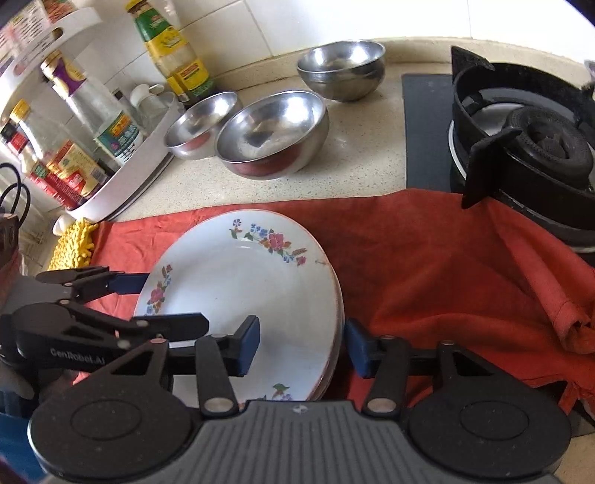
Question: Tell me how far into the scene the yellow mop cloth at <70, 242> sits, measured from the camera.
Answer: approx. 35.3 cm

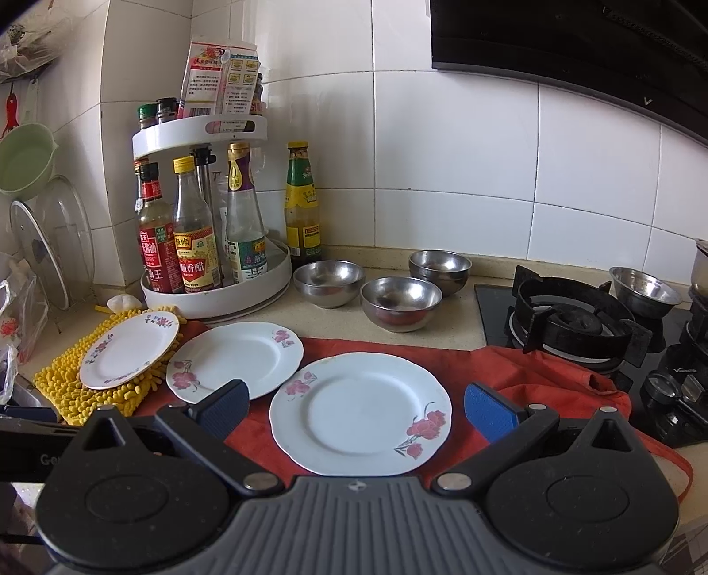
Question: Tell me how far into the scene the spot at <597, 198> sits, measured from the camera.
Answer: approx. 52.7 cm

